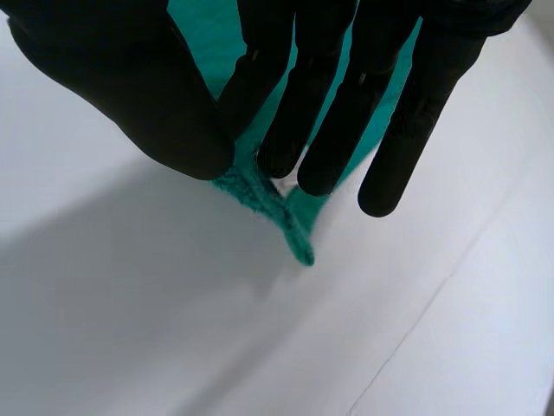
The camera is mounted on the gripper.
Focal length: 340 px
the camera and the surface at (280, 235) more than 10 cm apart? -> Yes
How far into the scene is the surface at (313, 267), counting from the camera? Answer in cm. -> 20.8 cm
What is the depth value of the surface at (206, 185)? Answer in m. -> 0.188 m
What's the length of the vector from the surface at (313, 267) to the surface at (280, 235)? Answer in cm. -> 2.8 cm
